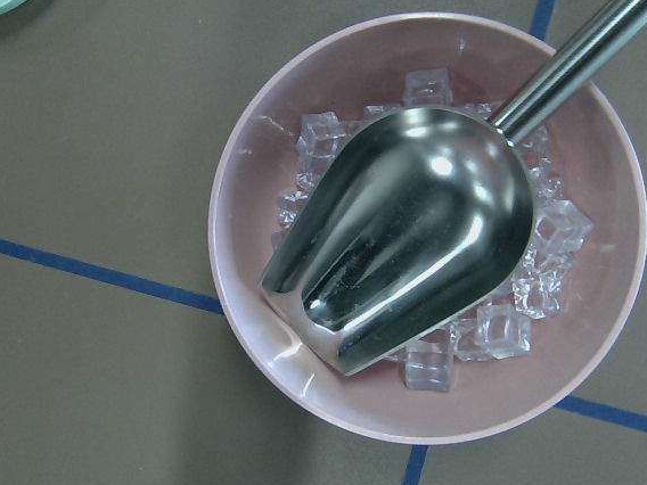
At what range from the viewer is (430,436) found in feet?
0.822

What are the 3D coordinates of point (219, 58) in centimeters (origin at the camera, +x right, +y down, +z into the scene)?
(-6.9, -12.1, 34.8)

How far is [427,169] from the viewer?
24.1cm

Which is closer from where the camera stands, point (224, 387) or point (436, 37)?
point (436, 37)

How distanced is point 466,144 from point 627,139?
0.076 meters

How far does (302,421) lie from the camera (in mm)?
345

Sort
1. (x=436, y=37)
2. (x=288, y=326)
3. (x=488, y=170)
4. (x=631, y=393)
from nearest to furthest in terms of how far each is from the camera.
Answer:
(x=488, y=170) < (x=436, y=37) < (x=288, y=326) < (x=631, y=393)

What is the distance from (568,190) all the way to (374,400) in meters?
0.153

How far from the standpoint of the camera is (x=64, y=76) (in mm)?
358

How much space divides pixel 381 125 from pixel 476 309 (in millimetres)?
115

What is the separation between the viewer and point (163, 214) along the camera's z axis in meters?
0.353

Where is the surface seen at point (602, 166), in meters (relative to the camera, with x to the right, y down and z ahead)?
(0.136, -0.037, 0.261)

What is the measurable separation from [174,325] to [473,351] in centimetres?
19.3

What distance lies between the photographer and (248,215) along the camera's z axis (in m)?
0.285

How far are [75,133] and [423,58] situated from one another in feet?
0.778

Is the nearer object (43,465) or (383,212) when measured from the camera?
(383,212)

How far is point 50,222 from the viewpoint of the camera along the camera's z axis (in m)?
0.360

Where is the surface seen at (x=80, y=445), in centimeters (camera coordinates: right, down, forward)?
(-16.9, 14.1, 35.9)

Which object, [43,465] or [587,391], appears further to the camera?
[43,465]

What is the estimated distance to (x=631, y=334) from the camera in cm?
32.6

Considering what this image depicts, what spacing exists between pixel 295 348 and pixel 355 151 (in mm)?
113

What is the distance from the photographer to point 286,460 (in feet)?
1.133

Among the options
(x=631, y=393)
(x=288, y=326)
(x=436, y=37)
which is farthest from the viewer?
(x=631, y=393)
